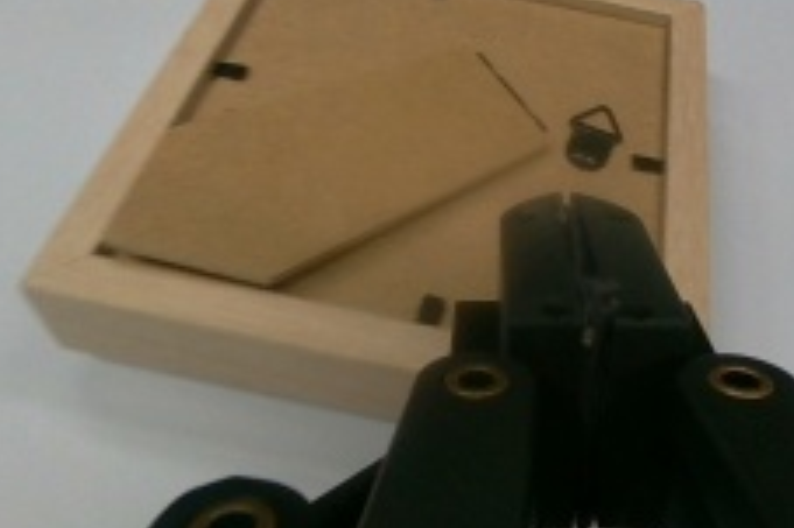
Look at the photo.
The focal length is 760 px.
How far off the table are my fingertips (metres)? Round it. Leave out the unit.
0.06
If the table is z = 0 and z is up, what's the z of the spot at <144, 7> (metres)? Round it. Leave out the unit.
0.00
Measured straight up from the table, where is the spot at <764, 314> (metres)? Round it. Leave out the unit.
0.00
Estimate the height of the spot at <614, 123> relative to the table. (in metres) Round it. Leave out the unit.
0.03
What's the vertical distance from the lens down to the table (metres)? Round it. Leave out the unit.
0.15
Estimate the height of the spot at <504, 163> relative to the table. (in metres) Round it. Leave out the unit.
0.03
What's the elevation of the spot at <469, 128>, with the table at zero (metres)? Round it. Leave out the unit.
0.03
